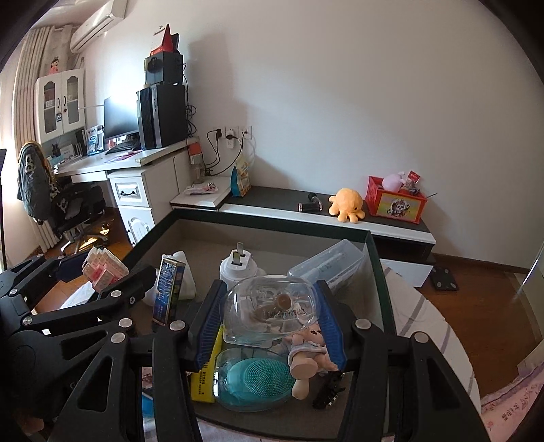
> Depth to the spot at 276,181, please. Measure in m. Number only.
1.272
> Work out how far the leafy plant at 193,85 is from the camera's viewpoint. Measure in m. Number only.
no leafy plant visible
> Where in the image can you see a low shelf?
272,200
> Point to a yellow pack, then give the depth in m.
204,377, 0.139 m
